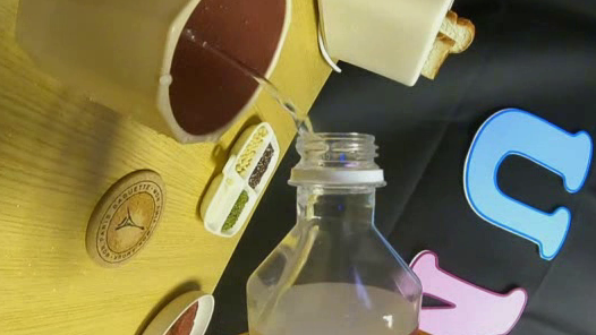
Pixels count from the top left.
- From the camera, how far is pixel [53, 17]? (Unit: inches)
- about 4 in
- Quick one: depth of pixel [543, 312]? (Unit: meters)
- about 0.64 m
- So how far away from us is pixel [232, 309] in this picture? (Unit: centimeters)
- about 72 cm
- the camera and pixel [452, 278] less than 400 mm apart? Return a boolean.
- false
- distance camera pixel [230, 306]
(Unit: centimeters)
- about 72 cm
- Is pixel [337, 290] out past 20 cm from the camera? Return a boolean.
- false
